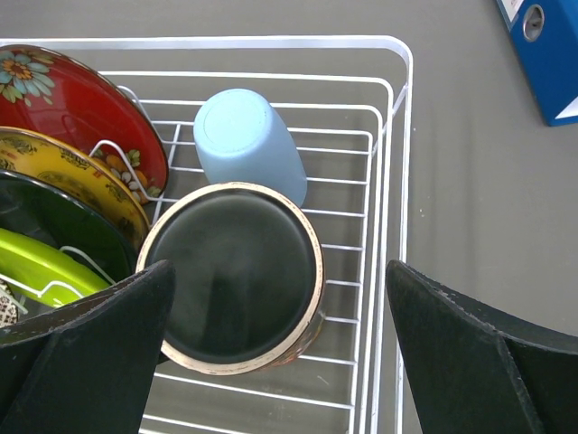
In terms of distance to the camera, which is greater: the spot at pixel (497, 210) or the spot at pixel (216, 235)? spot at pixel (497, 210)
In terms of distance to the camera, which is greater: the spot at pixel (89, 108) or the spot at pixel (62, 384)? spot at pixel (89, 108)
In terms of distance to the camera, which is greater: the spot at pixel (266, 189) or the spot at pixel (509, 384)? spot at pixel (266, 189)
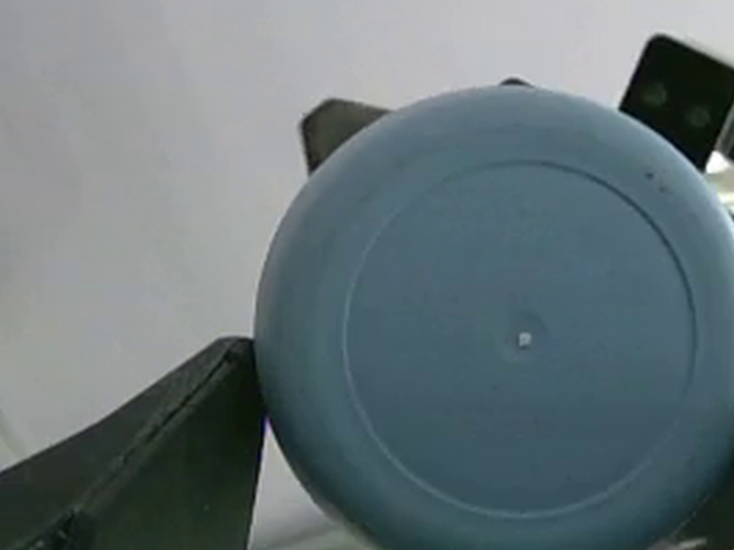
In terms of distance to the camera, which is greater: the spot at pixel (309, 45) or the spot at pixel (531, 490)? spot at pixel (309, 45)
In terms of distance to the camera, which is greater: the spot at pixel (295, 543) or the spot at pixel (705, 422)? spot at pixel (295, 543)
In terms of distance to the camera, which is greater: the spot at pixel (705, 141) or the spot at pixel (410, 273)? spot at pixel (705, 141)
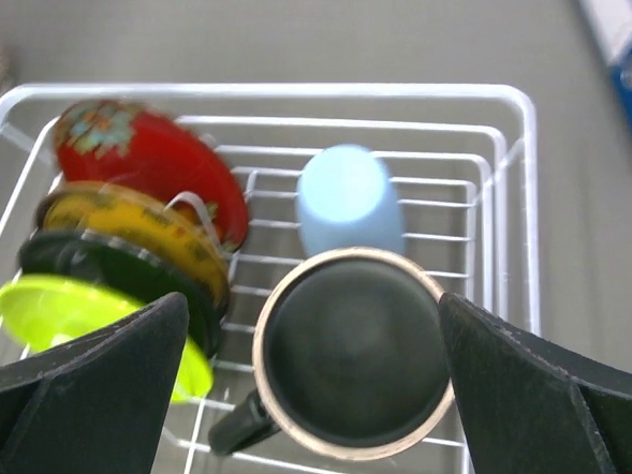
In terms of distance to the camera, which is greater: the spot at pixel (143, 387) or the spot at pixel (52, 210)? spot at pixel (52, 210)
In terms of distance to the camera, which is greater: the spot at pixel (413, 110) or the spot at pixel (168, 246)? spot at pixel (413, 110)
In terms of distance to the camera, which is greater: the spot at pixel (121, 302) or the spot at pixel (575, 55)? spot at pixel (575, 55)
